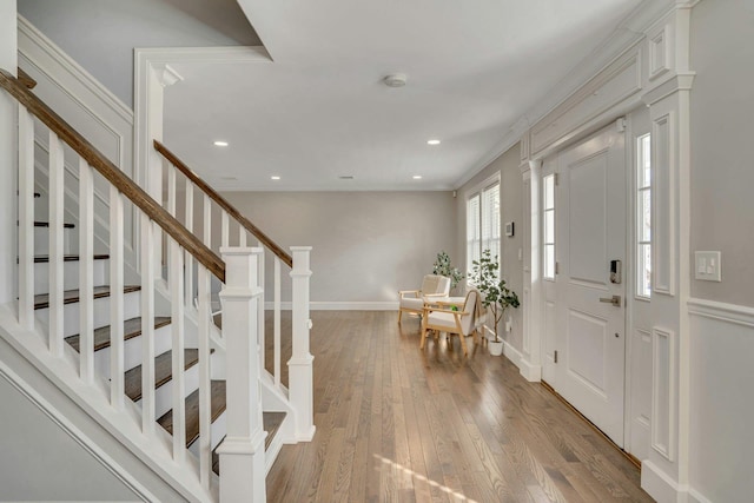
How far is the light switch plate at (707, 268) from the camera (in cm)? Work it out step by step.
Edges: (707, 250), (707, 281)
True size ~ 12.8 cm
Size in the image = 281 - 250 = 31 px
Focal length ~ 420 px
Depth = focal length * true size / size in the image = 420 * 12.8 / 31 = 173.4 cm
